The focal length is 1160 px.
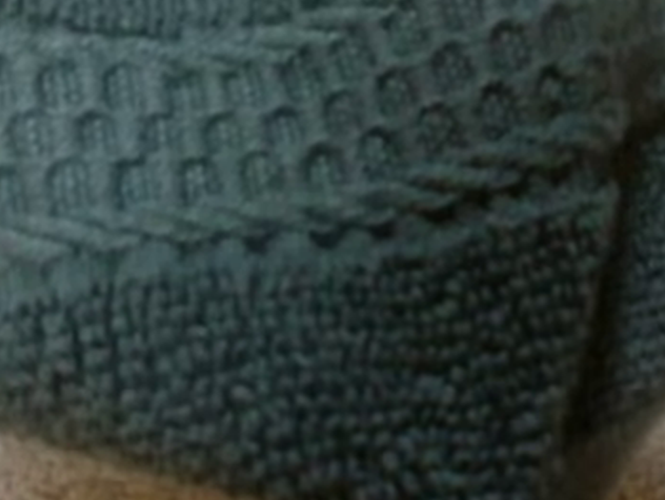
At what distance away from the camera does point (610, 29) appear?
12.0 cm

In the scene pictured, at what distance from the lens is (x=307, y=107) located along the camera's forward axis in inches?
4.56

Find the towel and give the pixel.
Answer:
(343, 258)

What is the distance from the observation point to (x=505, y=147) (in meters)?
0.114

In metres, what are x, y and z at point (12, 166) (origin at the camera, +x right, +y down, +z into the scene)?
(-0.030, -0.008, 0.112)

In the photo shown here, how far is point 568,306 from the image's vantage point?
0.373 ft

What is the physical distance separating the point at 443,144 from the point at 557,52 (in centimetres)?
1.6

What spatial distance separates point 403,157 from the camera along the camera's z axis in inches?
4.46

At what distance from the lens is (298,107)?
0.380 feet

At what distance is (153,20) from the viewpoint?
0.122 meters

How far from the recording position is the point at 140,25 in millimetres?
122

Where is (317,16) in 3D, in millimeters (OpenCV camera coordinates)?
(-2, -24, 120)
